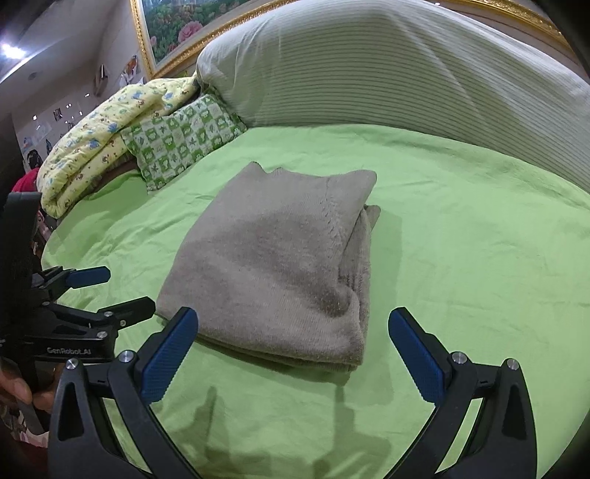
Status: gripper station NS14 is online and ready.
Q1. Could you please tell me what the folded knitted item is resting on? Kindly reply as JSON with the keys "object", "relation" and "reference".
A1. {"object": "folded knitted item", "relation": "on", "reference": "light green sheet"}

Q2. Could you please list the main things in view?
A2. Folded knit, green sheet, striped cushion, patterned pillow, floral bedding, framed picture, grippers, part of a hand

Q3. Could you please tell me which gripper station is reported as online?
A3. The station reported as online is NS14.

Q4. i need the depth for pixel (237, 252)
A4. I'd say 217 millimetres.

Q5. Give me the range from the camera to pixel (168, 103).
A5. It's roughly 517 millimetres from the lens.

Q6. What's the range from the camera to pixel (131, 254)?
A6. The depth is 329 millimetres.

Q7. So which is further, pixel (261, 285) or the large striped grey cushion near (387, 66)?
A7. That's the large striped grey cushion near (387, 66).

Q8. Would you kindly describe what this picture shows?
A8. A folded grey-brown knitted item lies on a light green sheet between blue-padded gripper fingers, with a striped covering, a patterned pillow and a gold-framed picture behind it.

